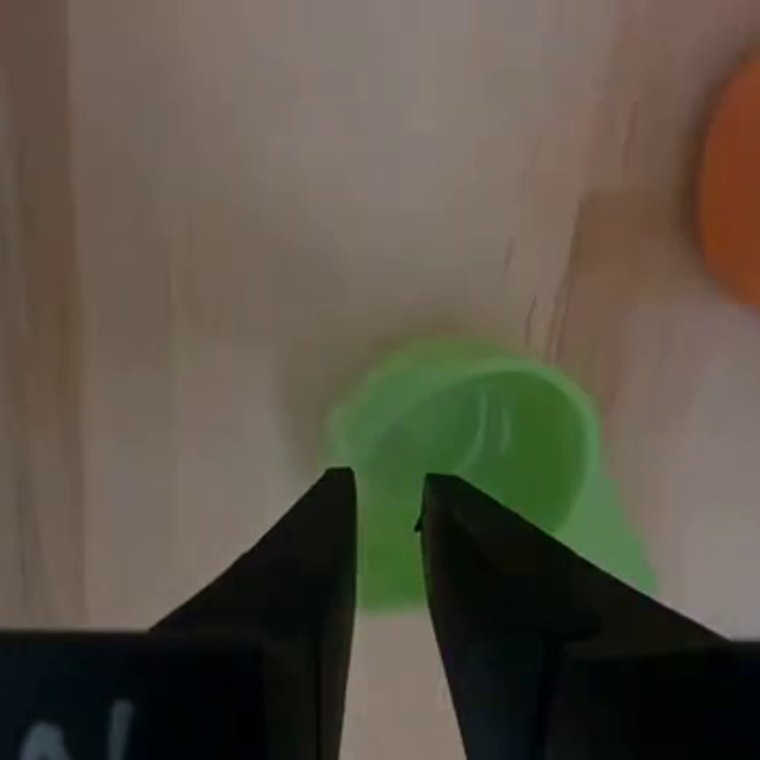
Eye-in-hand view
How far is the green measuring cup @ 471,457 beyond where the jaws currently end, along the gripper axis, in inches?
1.7 in
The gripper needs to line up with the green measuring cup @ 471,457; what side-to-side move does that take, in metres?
Right: 0.020 m
